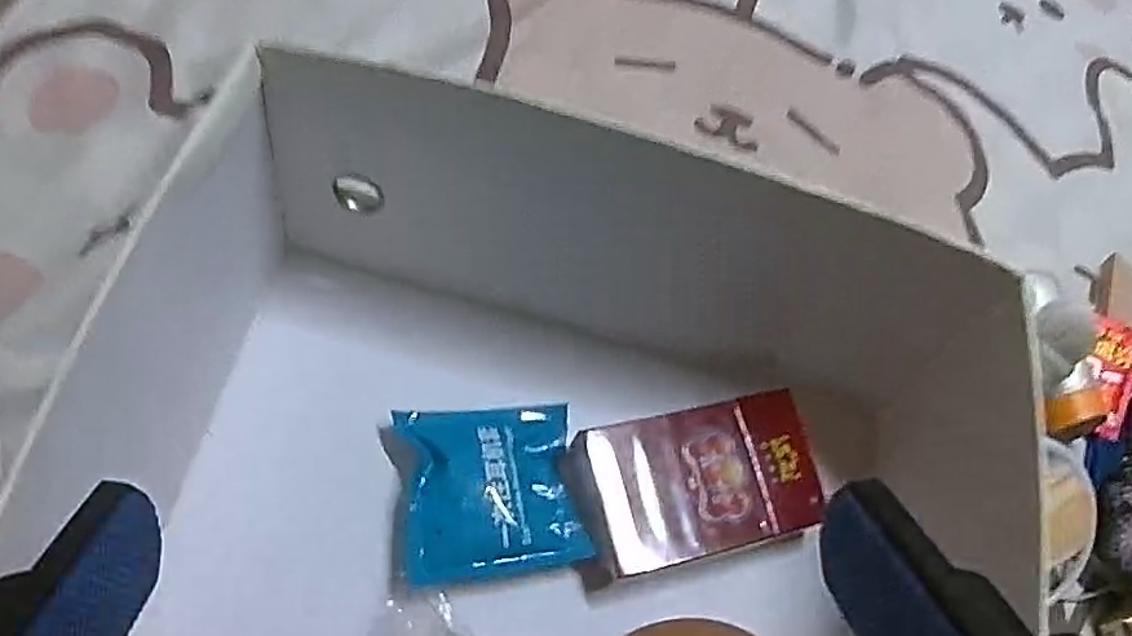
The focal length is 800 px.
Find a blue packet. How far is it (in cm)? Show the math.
Pixel: (487, 504)
Edge pixels: (404, 500), (567, 490)
Span in pixels = √((567 - 404)² + (500 - 490)²) = 163 px
True span ≈ 5.7 cm
Distance = focal length · true span / span in pixels = 800 · 5.7 / 163 = 28.0 cm
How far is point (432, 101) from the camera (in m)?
0.238
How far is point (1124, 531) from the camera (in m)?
0.263
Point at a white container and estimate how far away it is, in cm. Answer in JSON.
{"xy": [538, 254], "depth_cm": 28.5}
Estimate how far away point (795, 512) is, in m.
0.266
